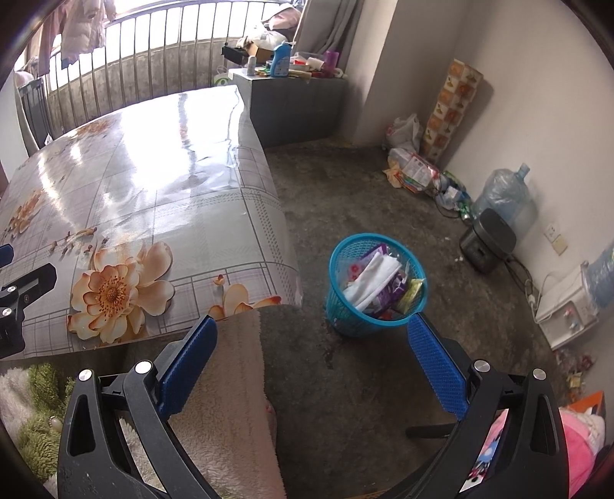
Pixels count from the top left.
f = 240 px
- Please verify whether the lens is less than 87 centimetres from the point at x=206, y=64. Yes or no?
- No
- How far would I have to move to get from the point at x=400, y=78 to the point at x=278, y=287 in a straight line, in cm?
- About 142.8 centimetres apart.
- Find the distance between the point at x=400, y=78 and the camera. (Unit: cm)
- Close to 101.9 centimetres.
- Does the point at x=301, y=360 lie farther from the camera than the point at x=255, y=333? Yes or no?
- Yes
